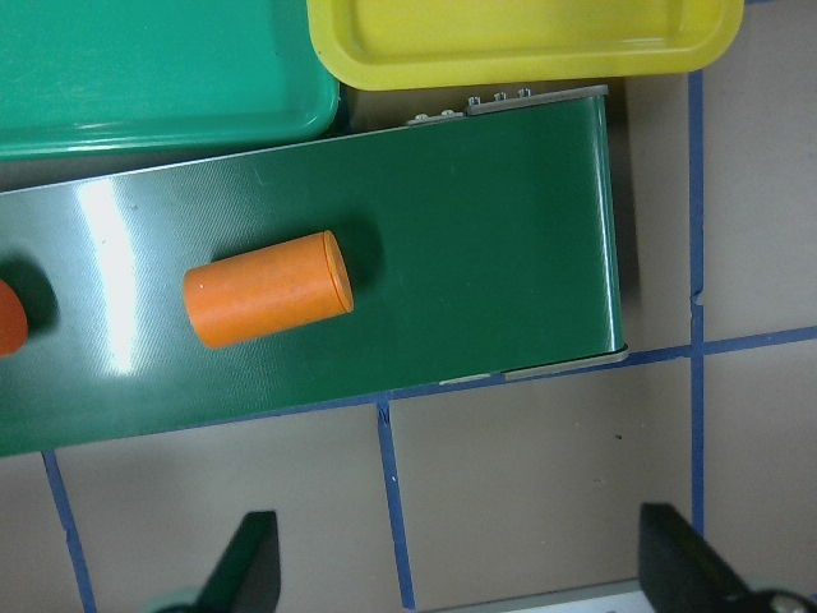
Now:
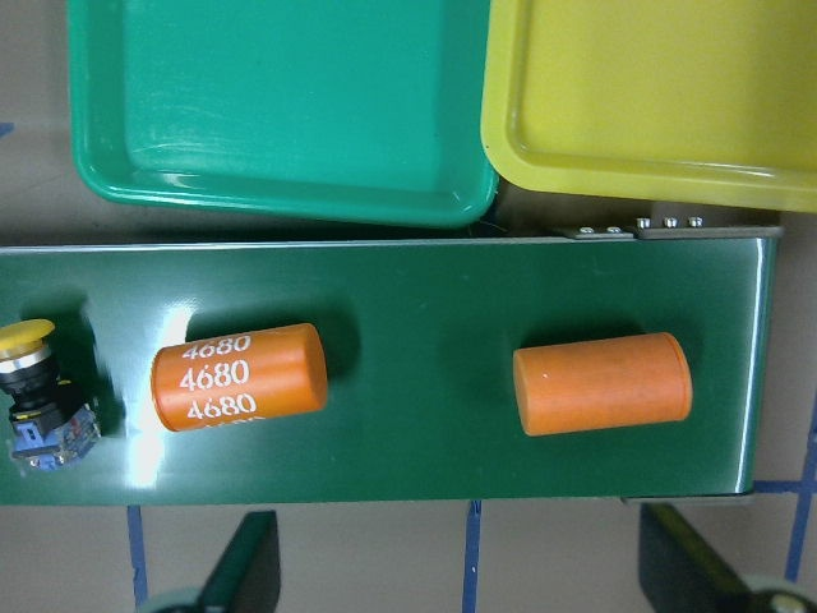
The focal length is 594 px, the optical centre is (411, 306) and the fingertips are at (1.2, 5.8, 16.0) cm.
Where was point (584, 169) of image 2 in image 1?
[419, 62]
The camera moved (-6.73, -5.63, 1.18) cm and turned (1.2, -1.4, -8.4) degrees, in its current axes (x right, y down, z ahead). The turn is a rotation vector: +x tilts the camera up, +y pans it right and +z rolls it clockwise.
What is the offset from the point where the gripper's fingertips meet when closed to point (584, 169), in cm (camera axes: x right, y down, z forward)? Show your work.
Same point in image 1: (419, 62)
Lens distortion: small
Corrected for the turn = (419, 62) rotated by (-1.2, 1.4, 8.4) degrees = (468, 81)
Disparity in x = 468 - 584 = -116 px
Pixels from centre = 468 - 411 = 57 px
Depth = (focal length × move right - pixels from centre × move ahead) / disparity = (594 × (-6.73) - 57 × 1.18) / (-116) = (-3997.62 - 67.26) / (-116) = -4064.88 / (-116) = 35.0 cm
Right of the camera = (x - centre x) × depth / focal length = (584 - 411) × 35.0 / 594 = 10.2 cm
Down from the camera = (y - centre y) × depth / focal length = (169 - 306) × 35.0 / 594 = -8.1 cm
From the fingertips = (right, down, depth) - fingertips = (10.2, -8.1, 35.0) - (1.2, 5.8, 16.0) = (9.0, -13.9, 19.0) cm
Between the fingers? no
